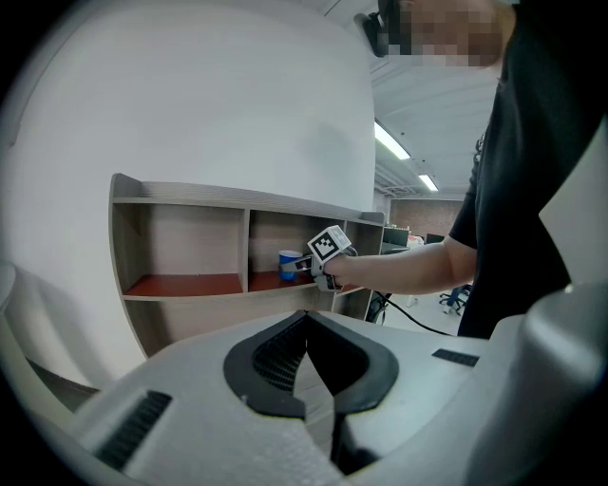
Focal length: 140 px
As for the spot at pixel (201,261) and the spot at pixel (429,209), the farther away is the spot at pixel (429,209).
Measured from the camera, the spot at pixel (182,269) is 34 cm away.
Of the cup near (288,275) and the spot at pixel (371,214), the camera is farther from the spot at pixel (371,214).
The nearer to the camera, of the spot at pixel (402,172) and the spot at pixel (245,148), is the spot at pixel (245,148).
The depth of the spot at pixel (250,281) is 40 cm.
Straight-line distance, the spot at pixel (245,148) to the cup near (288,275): 42 cm.
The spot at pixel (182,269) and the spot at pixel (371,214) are 77 cm apart.
